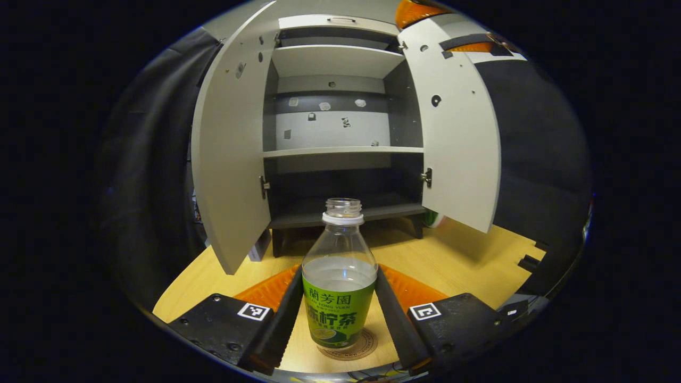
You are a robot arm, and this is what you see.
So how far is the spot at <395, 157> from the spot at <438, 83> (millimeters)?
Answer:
379 mm
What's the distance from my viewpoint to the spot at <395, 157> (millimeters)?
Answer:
633 mm
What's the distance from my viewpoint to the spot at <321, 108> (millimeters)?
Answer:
604 mm
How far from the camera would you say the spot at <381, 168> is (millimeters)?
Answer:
683 mm
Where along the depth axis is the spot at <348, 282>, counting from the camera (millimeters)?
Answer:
105 mm
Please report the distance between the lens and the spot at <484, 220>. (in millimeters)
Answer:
240 mm
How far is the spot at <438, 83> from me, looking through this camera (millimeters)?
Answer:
294 mm
